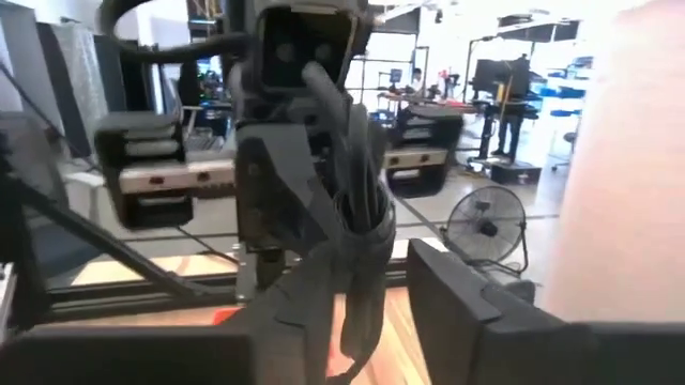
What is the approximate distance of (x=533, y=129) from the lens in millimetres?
5035

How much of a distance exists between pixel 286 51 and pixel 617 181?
176 millimetres

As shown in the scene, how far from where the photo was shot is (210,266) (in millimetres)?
693

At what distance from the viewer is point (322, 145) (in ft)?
0.590

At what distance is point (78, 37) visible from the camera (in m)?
4.003

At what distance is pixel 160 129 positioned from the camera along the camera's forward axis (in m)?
0.158

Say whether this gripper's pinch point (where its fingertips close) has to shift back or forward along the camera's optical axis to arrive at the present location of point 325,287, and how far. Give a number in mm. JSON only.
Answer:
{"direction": "back", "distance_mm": 32}

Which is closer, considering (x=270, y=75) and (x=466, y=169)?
(x=270, y=75)

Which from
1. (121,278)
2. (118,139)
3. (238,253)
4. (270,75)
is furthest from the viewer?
(238,253)

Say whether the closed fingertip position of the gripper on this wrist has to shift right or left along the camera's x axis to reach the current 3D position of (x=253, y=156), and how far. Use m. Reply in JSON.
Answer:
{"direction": "left", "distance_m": 0.049}

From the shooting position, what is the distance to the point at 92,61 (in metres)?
4.138

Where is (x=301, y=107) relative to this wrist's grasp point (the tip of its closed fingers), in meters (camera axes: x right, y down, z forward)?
(-0.030, -0.063, 0.067)

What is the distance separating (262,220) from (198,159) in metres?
0.043

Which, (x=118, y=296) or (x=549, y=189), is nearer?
(x=118, y=296)

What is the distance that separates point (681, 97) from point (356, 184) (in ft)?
0.496

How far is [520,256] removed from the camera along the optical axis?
2.626 metres

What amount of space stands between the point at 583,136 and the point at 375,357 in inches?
15.88

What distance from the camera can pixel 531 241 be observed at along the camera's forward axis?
2.954 meters

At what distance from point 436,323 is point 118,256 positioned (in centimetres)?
56.4

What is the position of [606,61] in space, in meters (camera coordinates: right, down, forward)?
(0.137, -0.068, 0.176)

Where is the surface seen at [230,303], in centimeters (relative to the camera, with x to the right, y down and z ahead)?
(-18.3, 18.2, 58.1)

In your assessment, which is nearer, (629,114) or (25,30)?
(629,114)

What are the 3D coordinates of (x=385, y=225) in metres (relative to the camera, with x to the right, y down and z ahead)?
(0.015, 0.010, 0.111)

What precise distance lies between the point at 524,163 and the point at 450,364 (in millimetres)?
5163

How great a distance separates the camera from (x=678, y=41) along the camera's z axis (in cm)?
14.8

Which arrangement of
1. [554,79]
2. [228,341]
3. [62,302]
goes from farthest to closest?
1. [554,79]
2. [62,302]
3. [228,341]

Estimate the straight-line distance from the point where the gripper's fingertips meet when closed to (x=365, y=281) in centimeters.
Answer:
1.3
